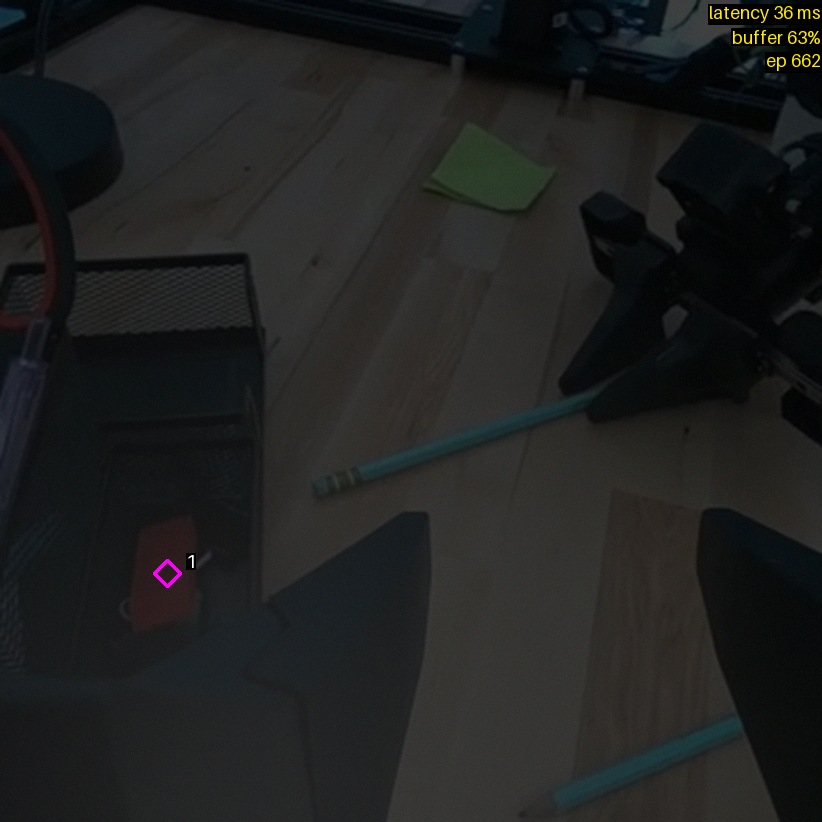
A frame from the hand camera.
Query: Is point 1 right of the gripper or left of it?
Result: left
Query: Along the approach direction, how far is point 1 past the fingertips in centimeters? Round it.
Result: approximately 13 centimetres
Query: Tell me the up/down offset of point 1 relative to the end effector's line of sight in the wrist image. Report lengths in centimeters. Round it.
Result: 9 centimetres down
